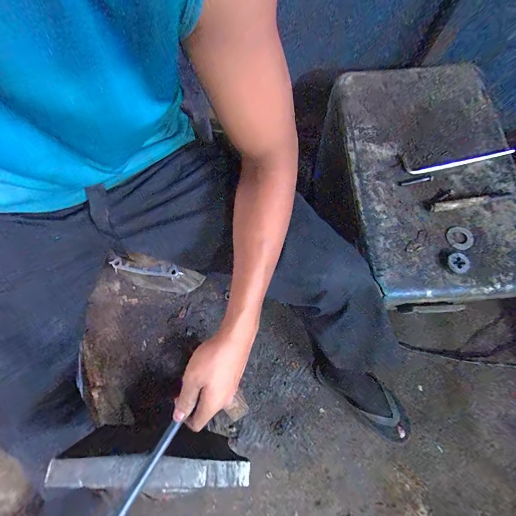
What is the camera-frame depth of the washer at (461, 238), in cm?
49.4
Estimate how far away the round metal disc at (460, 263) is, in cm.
47.1
